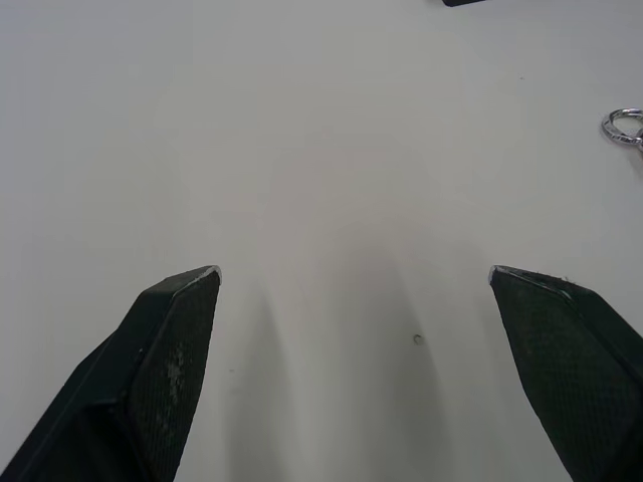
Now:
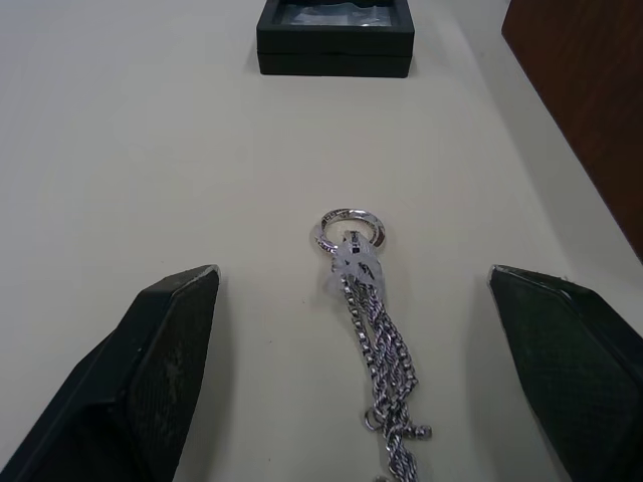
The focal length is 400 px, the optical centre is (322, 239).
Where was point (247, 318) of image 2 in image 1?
[598, 204]
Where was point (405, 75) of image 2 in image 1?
out of view
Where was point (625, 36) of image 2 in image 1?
out of view
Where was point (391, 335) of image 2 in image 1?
out of view
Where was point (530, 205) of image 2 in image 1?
out of view
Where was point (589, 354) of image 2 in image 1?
on the gripper
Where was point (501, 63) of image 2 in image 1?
out of view
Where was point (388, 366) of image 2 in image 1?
out of view
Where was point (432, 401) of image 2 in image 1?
out of view
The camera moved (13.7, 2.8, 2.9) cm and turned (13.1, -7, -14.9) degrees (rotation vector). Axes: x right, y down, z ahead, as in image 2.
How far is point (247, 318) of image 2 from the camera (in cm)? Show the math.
Same point in image 1: (598, 204)
Lens distortion: small
With the camera's turn undone = (598, 204) rotated by (-13.1, 7, 14.9) degrees = (674, 385)
Parallax in x = 674 - 247 = 427 px
Pixels from centre = 674 - 322 = 352 px
Depth = (focal length × move right - pixels from centre × move ahead) / parallax = (400 × 13.7 - 352 × 2.9) / 427 = (5480 - 1020.8) / 427 = 4459.2 / 427 = 10.4 cm
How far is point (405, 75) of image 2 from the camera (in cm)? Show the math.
Same point in image 1: out of view, so can't triangulate
Depth ≈ 18.2 cm
